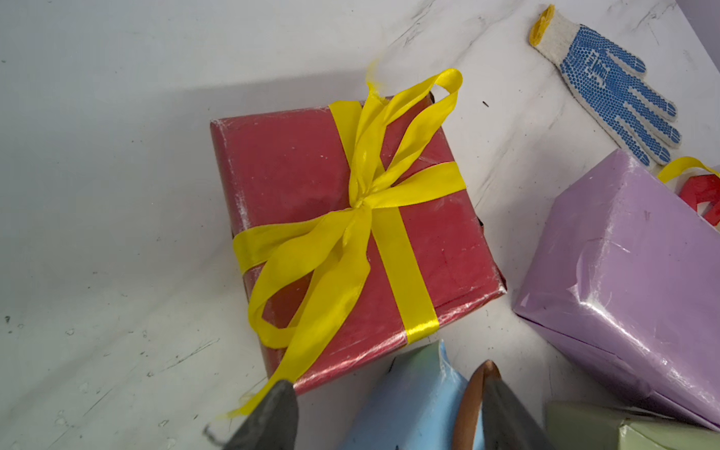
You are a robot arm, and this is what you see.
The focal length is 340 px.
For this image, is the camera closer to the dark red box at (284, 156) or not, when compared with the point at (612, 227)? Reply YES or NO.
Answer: YES
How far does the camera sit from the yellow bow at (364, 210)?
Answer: 18.1 centimetres
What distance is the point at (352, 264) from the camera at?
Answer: 16.7 centimetres
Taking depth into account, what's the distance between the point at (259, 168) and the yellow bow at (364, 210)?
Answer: 5.8 centimetres
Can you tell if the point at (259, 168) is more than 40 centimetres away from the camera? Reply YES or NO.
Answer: NO
